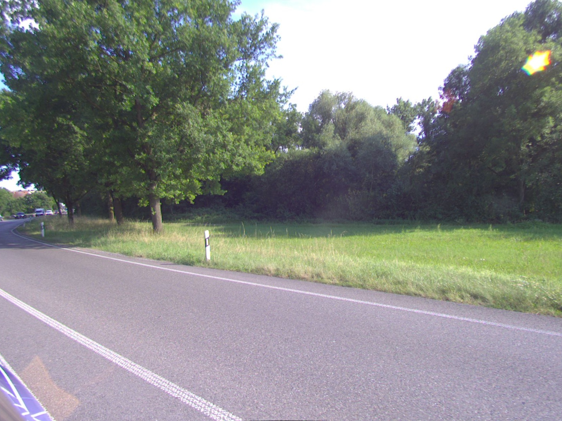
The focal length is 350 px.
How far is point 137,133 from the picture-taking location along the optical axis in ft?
58.9

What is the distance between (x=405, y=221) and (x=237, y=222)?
18.5 meters

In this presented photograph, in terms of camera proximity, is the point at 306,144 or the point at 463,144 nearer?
the point at 463,144

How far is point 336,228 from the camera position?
96.6ft

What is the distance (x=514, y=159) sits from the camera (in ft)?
90.4

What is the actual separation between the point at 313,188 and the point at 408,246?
2017 centimetres

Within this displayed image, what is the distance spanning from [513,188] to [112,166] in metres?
30.7

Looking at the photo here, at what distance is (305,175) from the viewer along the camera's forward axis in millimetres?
38568

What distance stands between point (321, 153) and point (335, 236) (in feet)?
42.4

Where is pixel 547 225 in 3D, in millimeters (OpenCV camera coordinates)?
(17433, 953, 22555)

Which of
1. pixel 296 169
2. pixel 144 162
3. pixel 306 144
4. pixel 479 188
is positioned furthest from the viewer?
pixel 306 144

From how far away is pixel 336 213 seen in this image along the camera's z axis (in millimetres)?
35566

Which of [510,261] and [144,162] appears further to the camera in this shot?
[144,162]

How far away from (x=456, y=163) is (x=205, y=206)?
3767 cm

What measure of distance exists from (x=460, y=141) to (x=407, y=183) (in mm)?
5393

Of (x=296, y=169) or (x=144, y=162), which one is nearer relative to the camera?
(x=144, y=162)

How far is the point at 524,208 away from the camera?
27441 millimetres

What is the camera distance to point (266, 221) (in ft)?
124

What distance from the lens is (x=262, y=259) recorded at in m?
10.2

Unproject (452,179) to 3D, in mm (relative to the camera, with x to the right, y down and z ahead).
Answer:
(15008, -2624, 30243)

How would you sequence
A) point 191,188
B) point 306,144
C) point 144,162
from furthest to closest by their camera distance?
point 306,144, point 191,188, point 144,162

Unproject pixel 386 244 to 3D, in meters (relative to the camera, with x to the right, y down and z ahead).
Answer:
(5.70, 1.79, 18.72)

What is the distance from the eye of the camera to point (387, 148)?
34.5 metres
